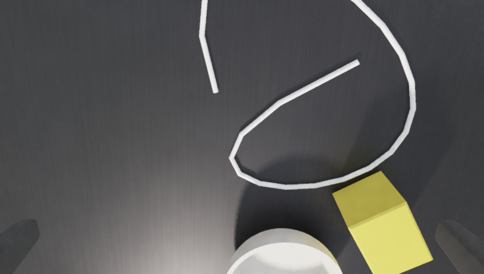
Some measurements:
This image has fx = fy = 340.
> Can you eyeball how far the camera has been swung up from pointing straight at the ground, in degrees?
20 degrees
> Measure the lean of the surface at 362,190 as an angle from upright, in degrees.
0 degrees
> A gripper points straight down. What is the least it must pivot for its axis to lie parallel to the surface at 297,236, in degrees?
10 degrees
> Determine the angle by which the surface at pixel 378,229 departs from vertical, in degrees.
90 degrees
